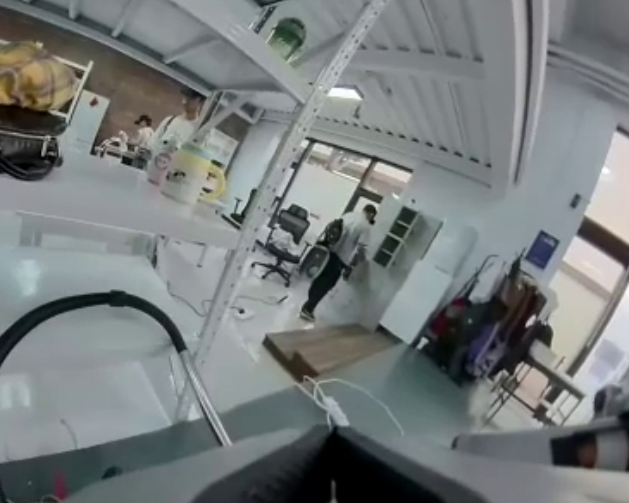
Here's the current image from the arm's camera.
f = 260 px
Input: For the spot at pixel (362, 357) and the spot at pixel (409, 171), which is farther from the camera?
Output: The spot at pixel (409, 171)
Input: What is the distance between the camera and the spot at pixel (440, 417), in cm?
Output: 164 cm
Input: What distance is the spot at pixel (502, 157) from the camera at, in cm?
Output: 244 cm
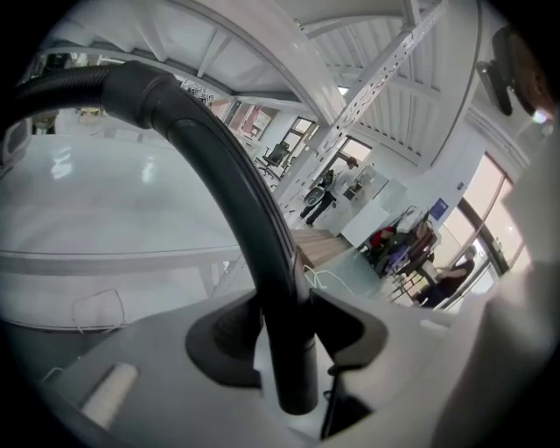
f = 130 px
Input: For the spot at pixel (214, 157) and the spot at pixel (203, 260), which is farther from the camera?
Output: The spot at pixel (203, 260)
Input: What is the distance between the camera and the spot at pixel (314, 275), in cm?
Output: 104 cm
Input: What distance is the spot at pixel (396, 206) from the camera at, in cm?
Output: 231 cm
